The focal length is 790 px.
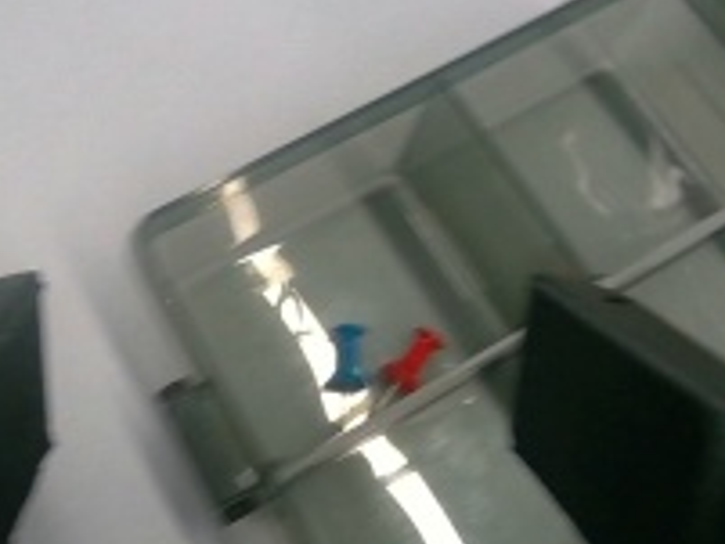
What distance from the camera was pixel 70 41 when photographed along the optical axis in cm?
18.7

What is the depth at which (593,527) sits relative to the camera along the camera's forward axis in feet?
0.29

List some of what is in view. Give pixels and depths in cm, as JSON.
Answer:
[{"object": "box", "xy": [600, 135], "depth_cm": 20.1}, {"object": "blue pin", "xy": [348, 354], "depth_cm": 17.0}, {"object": "red pin", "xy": [416, 358], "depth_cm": 17.1}]

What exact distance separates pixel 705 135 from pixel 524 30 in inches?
2.67

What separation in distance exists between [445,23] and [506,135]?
3.4 cm

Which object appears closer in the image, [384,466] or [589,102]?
[384,466]

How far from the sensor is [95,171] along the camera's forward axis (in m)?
0.18

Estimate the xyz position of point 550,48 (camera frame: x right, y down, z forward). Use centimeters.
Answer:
(3.8, -4.7, 17.5)

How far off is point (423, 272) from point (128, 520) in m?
0.08

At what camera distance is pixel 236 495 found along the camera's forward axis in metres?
0.13

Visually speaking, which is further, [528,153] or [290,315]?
[528,153]

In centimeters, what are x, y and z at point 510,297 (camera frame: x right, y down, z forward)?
(3.0, 0.6, 17.8)

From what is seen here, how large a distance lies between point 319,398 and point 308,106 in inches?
2.81

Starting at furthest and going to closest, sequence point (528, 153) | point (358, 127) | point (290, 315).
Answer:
point (528, 153), point (290, 315), point (358, 127)

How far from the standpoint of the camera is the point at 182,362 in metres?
0.17

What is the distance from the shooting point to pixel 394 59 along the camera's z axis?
20.0cm

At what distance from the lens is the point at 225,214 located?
0.15 meters

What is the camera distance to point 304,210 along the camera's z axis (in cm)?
17.5
